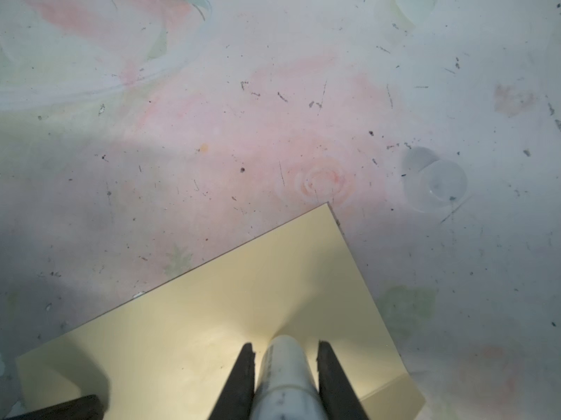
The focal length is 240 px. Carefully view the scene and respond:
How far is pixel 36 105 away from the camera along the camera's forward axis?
0.187 meters

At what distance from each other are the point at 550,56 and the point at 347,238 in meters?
0.203

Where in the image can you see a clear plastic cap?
(440, 182)

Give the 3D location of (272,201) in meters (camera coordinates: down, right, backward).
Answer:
(-0.005, -0.005, -0.165)

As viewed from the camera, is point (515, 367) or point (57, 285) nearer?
point (515, 367)

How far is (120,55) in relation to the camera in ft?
0.635

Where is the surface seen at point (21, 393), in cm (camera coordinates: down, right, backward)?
(10.7, -16.2, -14.6)

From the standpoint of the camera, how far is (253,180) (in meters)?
0.168

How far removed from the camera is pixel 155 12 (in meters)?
0.200

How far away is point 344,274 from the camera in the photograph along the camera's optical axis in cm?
15.3

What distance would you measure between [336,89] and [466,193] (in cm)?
11.4

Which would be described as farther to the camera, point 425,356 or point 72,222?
point 72,222

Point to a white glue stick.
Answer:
(285, 366)

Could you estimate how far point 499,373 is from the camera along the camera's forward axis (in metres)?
0.138

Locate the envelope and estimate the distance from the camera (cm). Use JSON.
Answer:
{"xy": [232, 319], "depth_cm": 15.0}

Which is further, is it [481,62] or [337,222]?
[481,62]

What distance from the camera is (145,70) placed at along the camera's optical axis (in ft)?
0.623

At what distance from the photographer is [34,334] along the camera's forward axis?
15.3cm

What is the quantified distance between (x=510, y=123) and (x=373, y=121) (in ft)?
0.318

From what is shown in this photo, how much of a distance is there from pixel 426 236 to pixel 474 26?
0.161m
